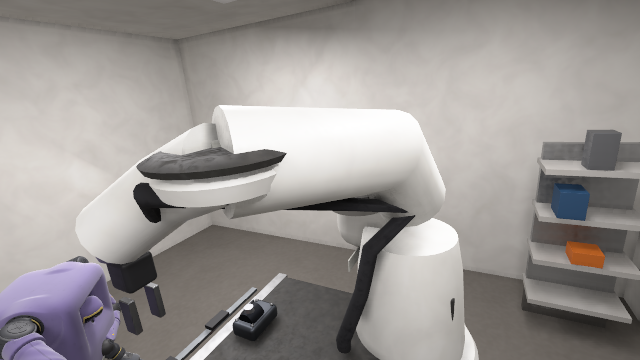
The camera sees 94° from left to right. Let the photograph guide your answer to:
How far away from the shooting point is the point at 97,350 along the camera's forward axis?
1.38 metres

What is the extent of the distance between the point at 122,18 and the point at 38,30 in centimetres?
79.4

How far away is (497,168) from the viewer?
3002 mm

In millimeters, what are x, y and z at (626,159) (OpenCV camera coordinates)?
(2188, -146, 2153)

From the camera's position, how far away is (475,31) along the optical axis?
108.91 inches

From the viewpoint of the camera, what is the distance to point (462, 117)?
3.01 m

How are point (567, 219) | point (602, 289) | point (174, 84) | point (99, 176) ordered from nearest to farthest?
point (567, 219)
point (602, 289)
point (99, 176)
point (174, 84)

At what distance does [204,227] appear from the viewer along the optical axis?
5.08m

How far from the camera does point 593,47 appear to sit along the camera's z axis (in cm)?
244.3

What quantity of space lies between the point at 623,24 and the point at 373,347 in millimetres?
3025

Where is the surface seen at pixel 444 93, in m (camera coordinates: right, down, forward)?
(1.249, -0.868, 3.026)

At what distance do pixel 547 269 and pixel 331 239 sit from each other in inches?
94.17

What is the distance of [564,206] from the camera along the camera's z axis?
7.021 ft

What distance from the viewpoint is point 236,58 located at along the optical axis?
13.225ft

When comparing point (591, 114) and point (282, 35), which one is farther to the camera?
point (282, 35)

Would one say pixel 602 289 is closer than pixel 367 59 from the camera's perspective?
Yes

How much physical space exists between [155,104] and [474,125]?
13.177ft

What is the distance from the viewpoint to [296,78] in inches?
146.30

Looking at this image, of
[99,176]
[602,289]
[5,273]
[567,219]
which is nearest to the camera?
[567,219]

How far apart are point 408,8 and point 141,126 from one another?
3.55 meters

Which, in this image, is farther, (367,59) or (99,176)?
(99,176)

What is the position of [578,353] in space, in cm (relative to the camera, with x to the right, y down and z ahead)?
(197.7, 132.7, 230.8)

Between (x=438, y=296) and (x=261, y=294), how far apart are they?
118.9 centimetres
